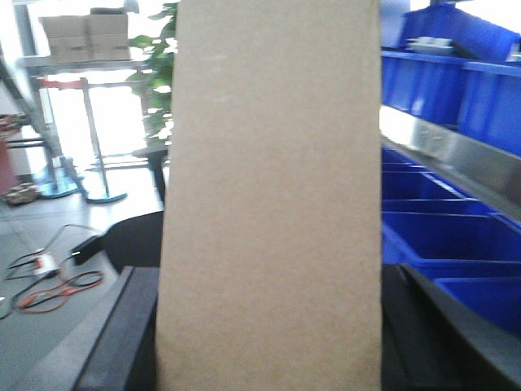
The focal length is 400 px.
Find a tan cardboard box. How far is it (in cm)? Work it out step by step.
Location: (273, 163)
Edges: (168, 195), (380, 195)
Size in pixels = 380 - 168 = 212 px
Real size ≈ 4.6 cm
Distance = focal length × real size / size in pixels = 400 × 4.6 / 212 = 8.7 cm
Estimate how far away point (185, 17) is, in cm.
9.3
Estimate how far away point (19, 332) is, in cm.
183.9
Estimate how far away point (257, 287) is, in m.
0.086
